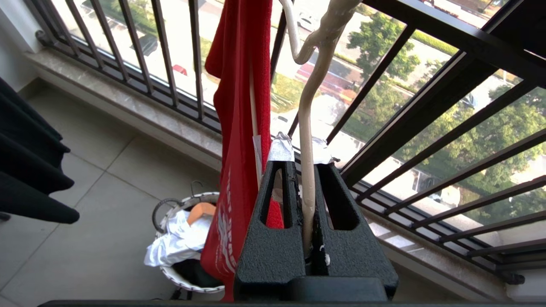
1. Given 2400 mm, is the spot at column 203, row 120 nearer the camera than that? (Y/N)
Y
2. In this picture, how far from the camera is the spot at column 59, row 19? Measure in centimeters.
The spot at column 59, row 19 sits about 102.7 cm away.
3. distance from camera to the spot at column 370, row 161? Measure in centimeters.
About 84.0 cm.
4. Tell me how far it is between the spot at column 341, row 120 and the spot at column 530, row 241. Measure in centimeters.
That's roughly 67.7 cm.
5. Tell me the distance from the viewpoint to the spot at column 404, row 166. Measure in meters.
0.780 m or so.
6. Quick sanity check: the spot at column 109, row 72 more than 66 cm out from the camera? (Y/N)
Y
